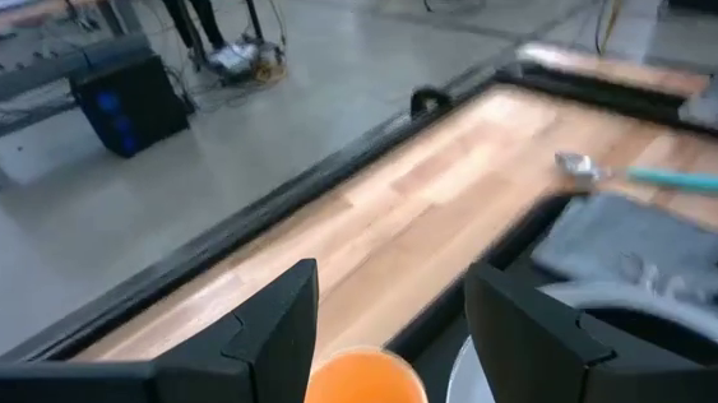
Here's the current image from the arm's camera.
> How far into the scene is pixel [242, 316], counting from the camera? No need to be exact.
approx. 7cm
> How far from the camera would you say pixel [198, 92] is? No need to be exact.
approx. 352cm
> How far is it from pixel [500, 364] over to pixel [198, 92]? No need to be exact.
approx. 384cm
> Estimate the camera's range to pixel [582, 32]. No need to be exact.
approx. 334cm
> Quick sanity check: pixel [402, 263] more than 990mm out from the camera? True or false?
false
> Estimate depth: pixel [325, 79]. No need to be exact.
approx. 338cm
